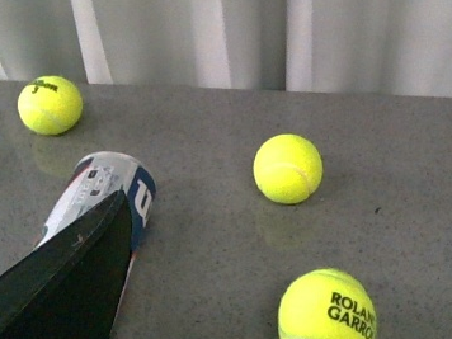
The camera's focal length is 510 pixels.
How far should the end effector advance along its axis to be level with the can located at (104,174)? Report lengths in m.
Depth-wise, along the approach, the can located at (104,174) lies in front of the fingers by 0.260m.

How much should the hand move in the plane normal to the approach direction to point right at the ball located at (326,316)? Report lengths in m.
The alignment correction needed for the ball located at (326,316) in the tool frame is 0.014m right and 0.218m down.

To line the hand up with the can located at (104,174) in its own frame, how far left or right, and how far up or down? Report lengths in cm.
The in-plane displacement from the gripper axis to the can located at (104,174) amounts to 16.8cm left and 20.2cm down.

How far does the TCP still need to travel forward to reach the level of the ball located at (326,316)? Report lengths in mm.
The approach depth from the fingertips to the ball located at (326,316) is about 135mm.

